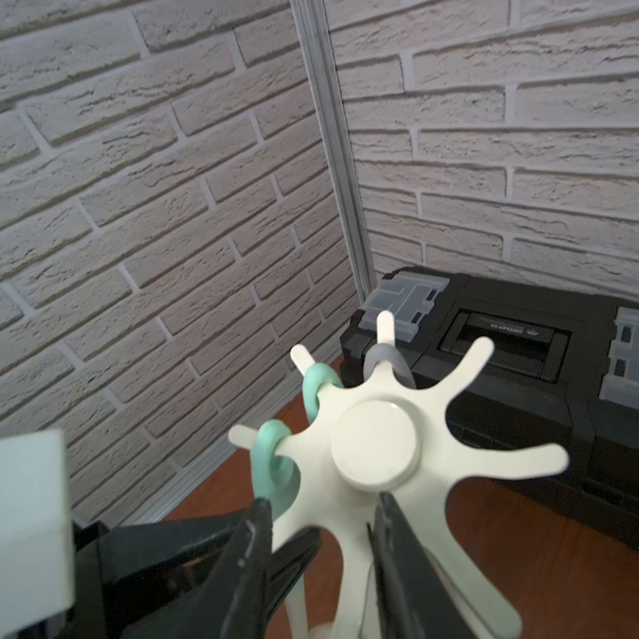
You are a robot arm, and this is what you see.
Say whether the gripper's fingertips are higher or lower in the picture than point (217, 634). In the picture, the gripper's fingertips appear higher than point (217, 634).
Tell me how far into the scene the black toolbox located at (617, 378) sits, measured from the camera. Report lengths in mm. Looks like 344 mm.
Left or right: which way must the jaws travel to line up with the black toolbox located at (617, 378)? The black toolbox located at (617, 378)? right.
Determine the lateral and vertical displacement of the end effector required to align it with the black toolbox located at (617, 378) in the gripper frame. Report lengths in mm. Move 279 mm right and 117 mm down.
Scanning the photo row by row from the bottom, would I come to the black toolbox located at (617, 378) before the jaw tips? No.
